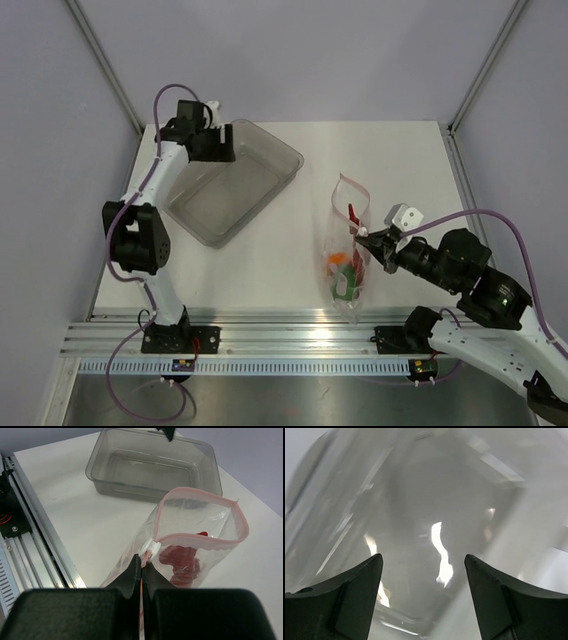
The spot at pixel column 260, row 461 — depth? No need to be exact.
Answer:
About 619 millimeters.
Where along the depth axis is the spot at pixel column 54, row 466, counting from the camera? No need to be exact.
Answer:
About 624 millimeters.
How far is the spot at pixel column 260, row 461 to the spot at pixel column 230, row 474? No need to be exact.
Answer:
About 126 millimeters.
